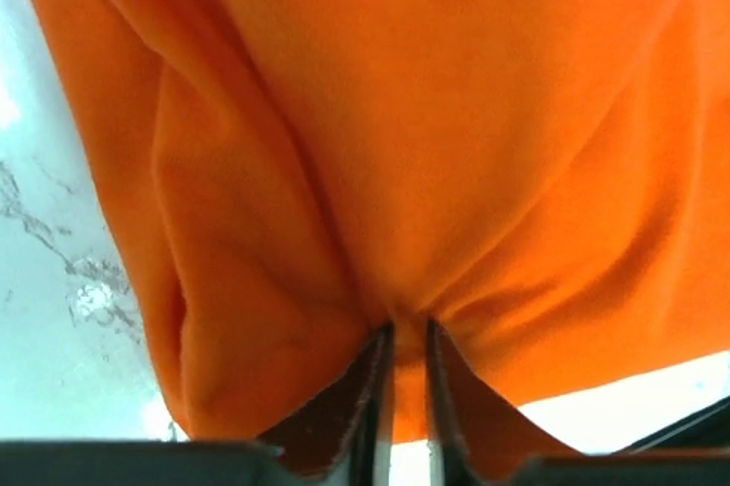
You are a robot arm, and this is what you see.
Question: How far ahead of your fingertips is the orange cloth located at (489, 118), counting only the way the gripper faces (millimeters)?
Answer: 26

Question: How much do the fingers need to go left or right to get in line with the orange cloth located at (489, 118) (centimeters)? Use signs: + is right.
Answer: 1.8

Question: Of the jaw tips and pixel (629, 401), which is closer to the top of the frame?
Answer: the jaw tips

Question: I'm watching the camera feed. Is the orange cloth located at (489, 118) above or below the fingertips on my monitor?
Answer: above

